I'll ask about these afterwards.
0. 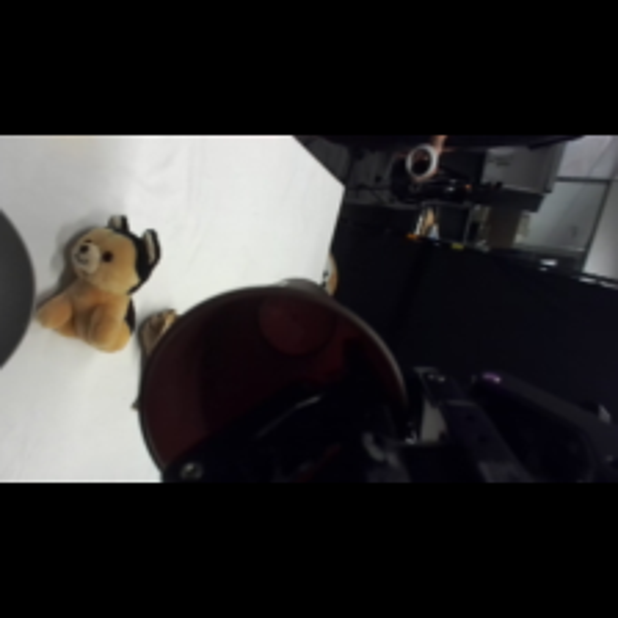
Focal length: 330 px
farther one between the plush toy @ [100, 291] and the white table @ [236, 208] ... The white table
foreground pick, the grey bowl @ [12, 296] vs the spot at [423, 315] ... The grey bowl @ [12, 296]
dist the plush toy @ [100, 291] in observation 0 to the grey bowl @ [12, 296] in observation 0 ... 0.2 feet
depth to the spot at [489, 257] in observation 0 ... 6.7 feet
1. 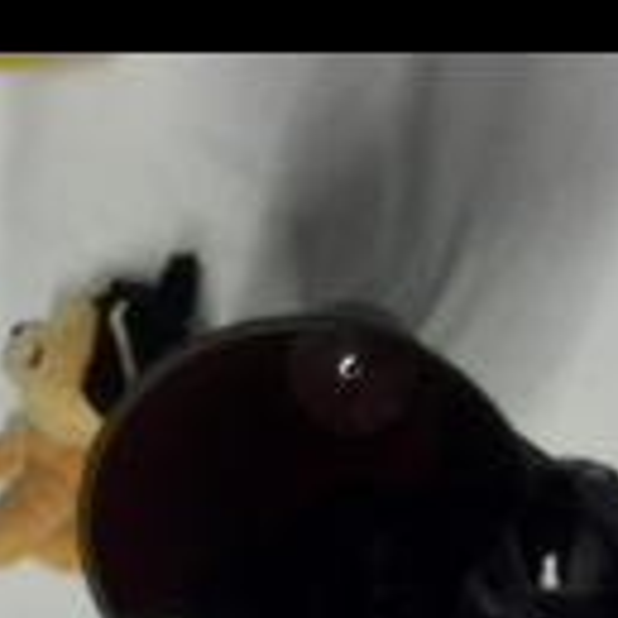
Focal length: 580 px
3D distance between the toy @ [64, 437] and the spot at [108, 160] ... 0.4 feet
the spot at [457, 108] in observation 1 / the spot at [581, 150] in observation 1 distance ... 0.2 feet
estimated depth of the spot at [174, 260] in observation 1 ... 0.8 feet
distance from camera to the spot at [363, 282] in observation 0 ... 8.1 feet
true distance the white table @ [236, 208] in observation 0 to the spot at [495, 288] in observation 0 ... 6.3 feet
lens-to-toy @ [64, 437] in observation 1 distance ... 0.7 feet
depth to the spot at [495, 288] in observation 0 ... 6.6 feet
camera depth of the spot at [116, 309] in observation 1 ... 0.7 feet
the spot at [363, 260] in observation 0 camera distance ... 8.3 feet
